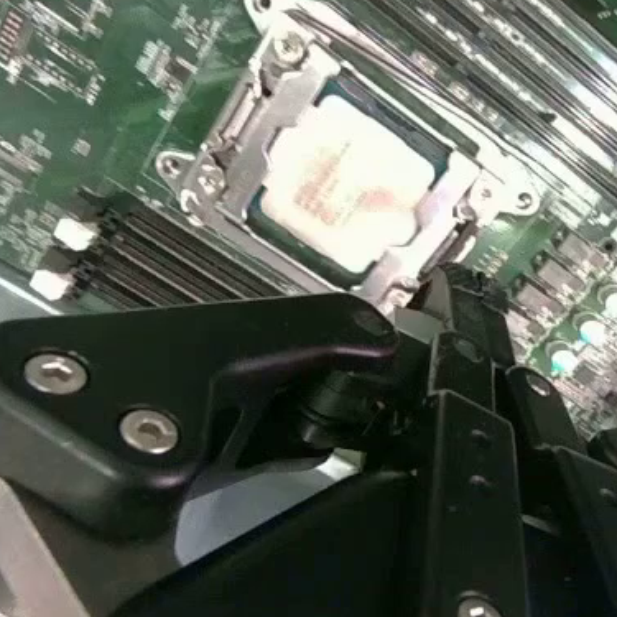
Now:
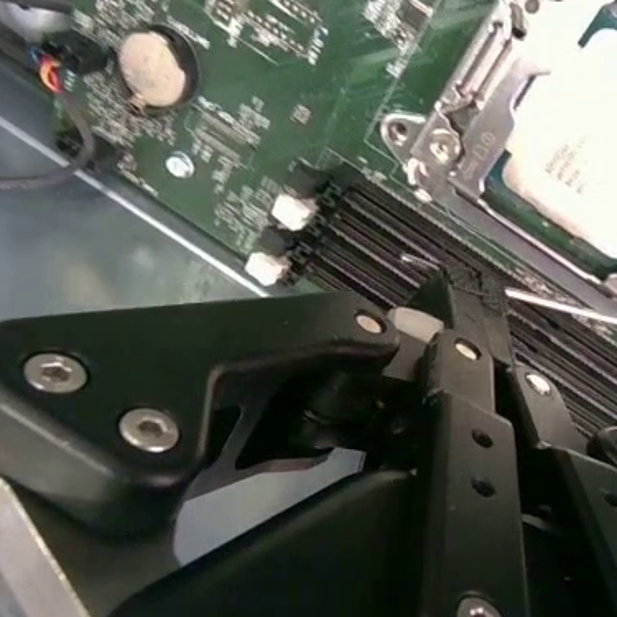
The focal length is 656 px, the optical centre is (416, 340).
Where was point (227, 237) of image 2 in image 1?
[11, 256]
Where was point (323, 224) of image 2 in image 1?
[105, 245]
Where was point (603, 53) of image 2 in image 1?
[332, 113]
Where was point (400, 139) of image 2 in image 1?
[174, 172]
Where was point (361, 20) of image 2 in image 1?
[134, 71]
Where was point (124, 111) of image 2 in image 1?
out of view
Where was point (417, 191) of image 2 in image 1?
[190, 217]
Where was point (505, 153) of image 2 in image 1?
[262, 188]
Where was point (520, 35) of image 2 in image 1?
[269, 94]
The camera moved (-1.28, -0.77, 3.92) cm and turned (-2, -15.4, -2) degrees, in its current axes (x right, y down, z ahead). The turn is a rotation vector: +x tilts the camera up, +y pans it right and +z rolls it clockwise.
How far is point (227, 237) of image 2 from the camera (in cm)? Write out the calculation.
Same point in image 1: (11, 256)
Lens distortion: small
Without the rotation = (11, 256) rotated by (2, 15.4, 2) degrees = (226, 234)
Disparity in y = 234 − 237 = -3 px, too small to triangulate
Depth ≈ 20.4 cm
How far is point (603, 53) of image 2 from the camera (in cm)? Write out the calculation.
Same point in image 1: (332, 113)
Lens distortion: small
Without the rotation = (332, 113) rotated by (2, 15.4, 2) degrees = (518, 86)
Disparity in x = 518 − 603 = -85 px
Pixels from centre = 518 − 416 = 102 px
Depth = (focal length × move right − pixels from centre × move ahead) / disparity = (656 × (-1.28) − 102 × 3.92) / (-85) = (-839.68 − 399.84) / (-85) = -1239.52 / (-85) = 14.6 cm
